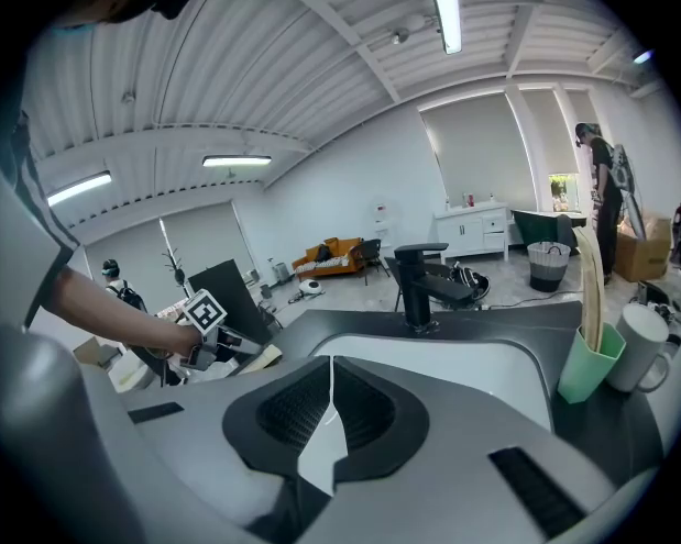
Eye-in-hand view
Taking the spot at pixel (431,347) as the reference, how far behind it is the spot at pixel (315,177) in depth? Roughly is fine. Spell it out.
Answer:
two hundred ninety-six centimetres
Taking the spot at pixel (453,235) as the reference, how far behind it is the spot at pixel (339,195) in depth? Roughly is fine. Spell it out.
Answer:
one hundred nine centimetres
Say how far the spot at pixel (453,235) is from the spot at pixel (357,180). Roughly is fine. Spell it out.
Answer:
one hundred ninety-three centimetres
